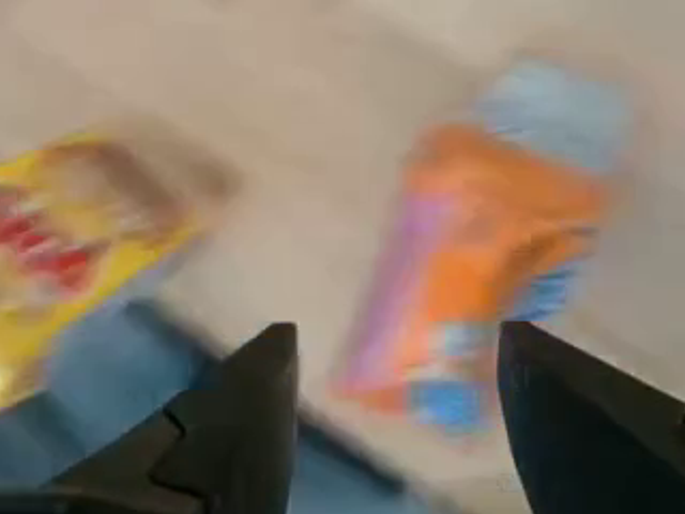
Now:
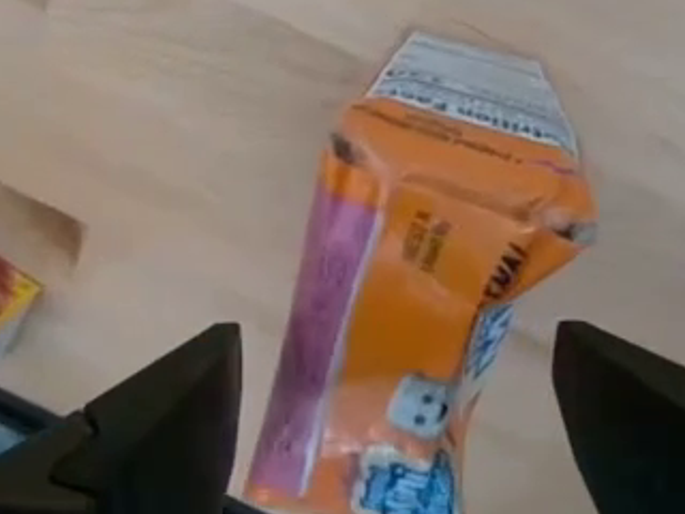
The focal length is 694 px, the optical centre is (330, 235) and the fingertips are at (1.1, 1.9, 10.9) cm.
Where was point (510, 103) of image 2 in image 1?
[575, 132]
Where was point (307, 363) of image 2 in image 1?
[383, 300]
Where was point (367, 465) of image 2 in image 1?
[419, 378]
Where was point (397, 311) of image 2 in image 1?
[446, 274]
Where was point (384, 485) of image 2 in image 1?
[427, 395]
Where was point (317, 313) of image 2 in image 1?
[390, 267]
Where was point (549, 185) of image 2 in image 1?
[579, 198]
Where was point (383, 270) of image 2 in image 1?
[440, 244]
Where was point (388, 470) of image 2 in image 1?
[434, 382]
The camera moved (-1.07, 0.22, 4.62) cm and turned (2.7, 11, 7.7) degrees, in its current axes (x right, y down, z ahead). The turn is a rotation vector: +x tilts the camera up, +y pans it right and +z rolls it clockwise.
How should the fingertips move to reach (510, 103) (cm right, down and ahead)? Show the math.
In image 1: (575, 132)
Lens distortion: small
Without the rotation = (575, 132) rotated by (-2.7, -11, -7.7) degrees = (420, 148)
Parallax in x = 420 − 510 = -90 px
Pixels from centre = 420 − 330 = 90 px
Depth = (focal length × move right − pixels from centre × move ahead) ÷ parallax = (694 × (-1.07) − 90 × 4.62) ÷ (-90) = (-742.58 − 415.8) ÷ (-90) = -1158.38 ÷ (-90) = 12.9 cm
Right of the camera = (x − centre x) × depth ÷ focal length = (510 − 330) × 12.9 ÷ 694 = 3.3 cm
Down from the camera = (y − centre y) × depth ÷ focal length = (103 − 235) × 12.9 ÷ 694 = -2.5 cm
Offset = (right, down, depth) − fingertips = (3.3, -2.5, 12.9) − (1.1, 1.9, 10.9) = (2.2, -4.4, 2.0) cm
Between the fingers? no
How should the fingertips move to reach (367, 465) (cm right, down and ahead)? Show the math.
In image 1: (419, 378)
Lens distortion: small
Without the rotation = (419, 378) rotated by (-2.7, -11, -7.7) degrees = (306, 407)
Parallax in x = 306 − 367 = -61 px
Pixels from centre = 306 − 330 = -24 px
Depth = (focal length × move right − pixels from centre × move ahead) ÷ parallax = (694 × (-1.07) − (-24) × 4.62) ÷ (-61) = (-742.58 − (-110.88)) ÷ (-61) = -631.7 ÷ (-61) = 10.4 cm
Right of the camera = (x − centre x) × depth ÷ focal length = (367 − 330) × 10.4 ÷ 694 = 0.6 cm
Down from the camera = (y − centre y) × depth ÷ focal length = (465 − 235) × 10.4 ÷ 694 = 3.4 cm
Offset = (right, down, depth) − fingertips = (0.6, 3.4, 10.4) − (1.1, 1.9, 10.9) = (-0.5, 1.5, -0.5) cm
Between the fingers? maybe
